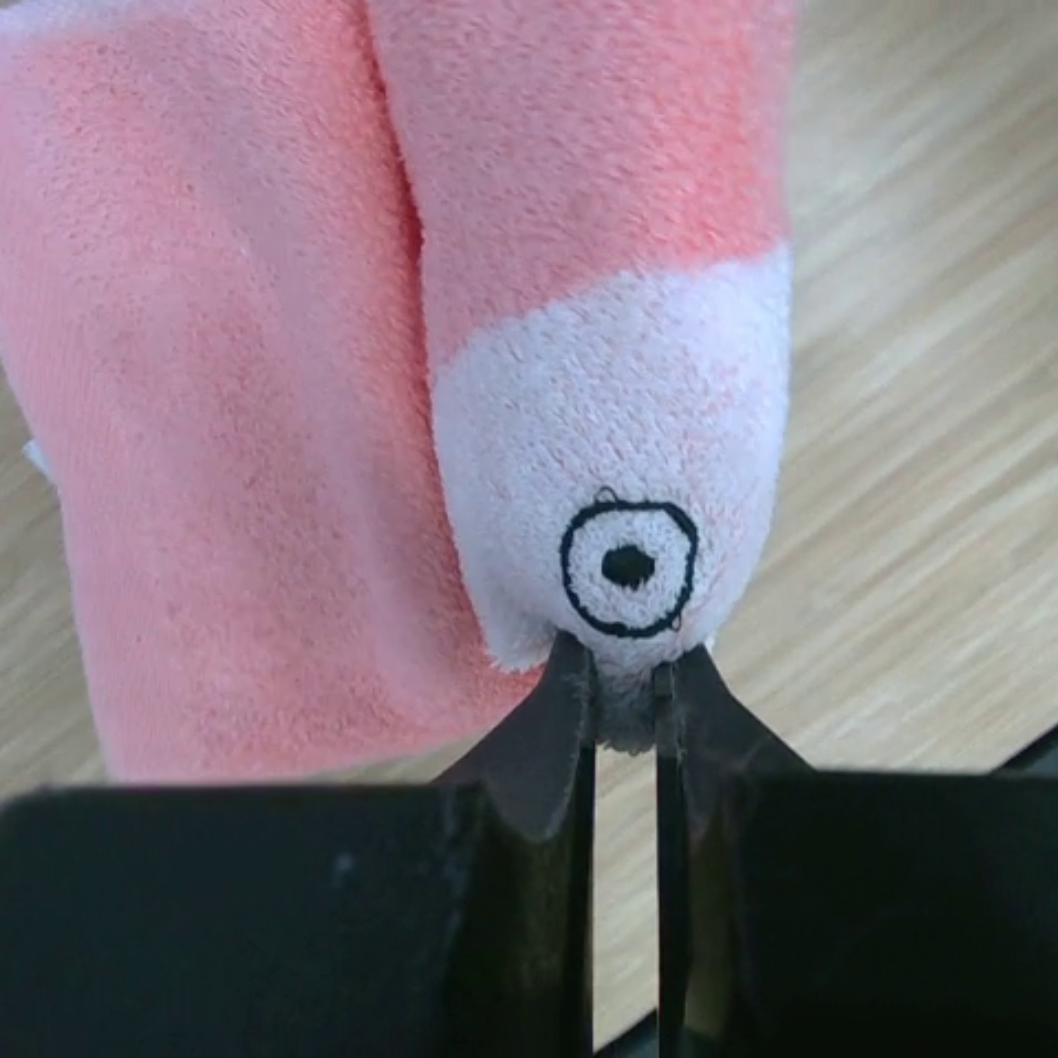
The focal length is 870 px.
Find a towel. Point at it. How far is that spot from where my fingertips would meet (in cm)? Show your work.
Where the fingertips would meet: pixel (637, 640), depth ≈ 14.9 cm
Towel: pixel (386, 298), depth ≈ 13.7 cm
Forward = object depth - fingertip depth = 13.7 - 14.9 = -1.2 cm
Right of the fingertips ≈ -4.0 cm
Down from the fingertips ≈ -5.6 cm
Distance = sqrt(forward^2 + right^2 + down^2) = sqrt((-1.2)^2 + (-4.0)^2 + (-5.6)^2) = 7.0 cm
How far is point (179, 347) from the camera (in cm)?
13.2
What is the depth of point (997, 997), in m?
0.03
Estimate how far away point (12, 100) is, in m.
0.12
